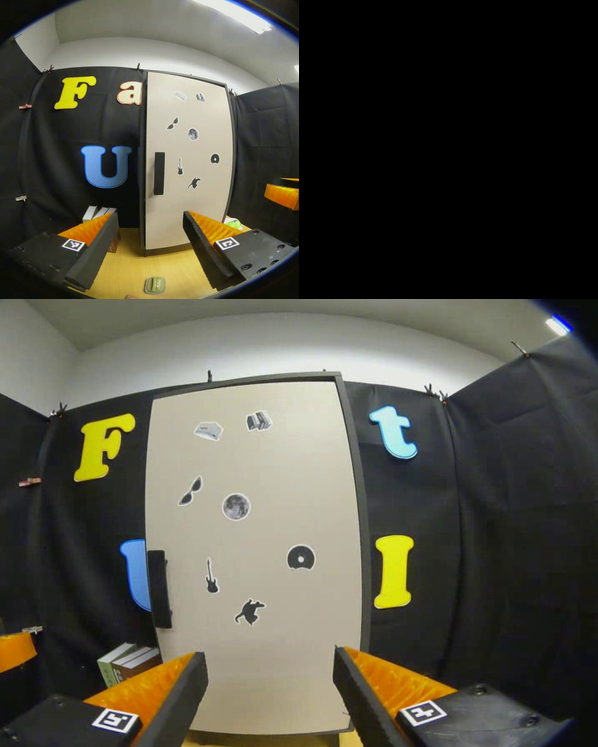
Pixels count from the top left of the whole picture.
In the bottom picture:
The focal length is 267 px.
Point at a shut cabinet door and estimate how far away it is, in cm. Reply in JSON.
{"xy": [253, 559], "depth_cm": 42.6}
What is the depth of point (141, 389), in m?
1.052
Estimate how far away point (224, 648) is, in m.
0.421
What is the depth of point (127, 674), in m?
0.491
